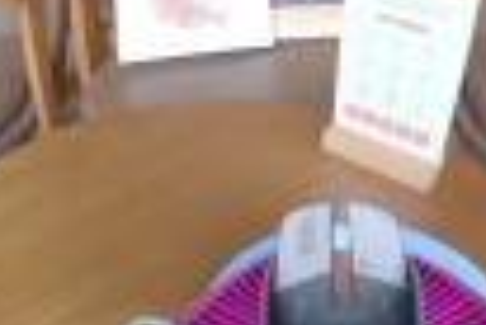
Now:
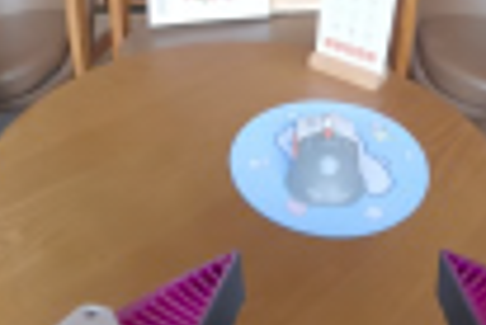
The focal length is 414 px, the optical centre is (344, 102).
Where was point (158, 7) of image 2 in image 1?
[129, 37]
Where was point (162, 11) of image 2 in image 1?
[135, 43]
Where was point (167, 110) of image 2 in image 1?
[102, 236]
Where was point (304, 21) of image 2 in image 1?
[318, 49]
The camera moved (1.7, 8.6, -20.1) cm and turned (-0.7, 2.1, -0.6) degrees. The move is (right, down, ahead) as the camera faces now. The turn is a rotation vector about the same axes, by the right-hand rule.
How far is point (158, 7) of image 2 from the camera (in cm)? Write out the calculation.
In image 1: (129, 37)
Lens distortion: too large to triangulate
Depth by eye ≈ 82.7 cm
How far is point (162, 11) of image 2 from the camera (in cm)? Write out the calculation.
In image 1: (135, 43)
Lens distortion: too large to triangulate
Depth by eye ≈ 83.4 cm
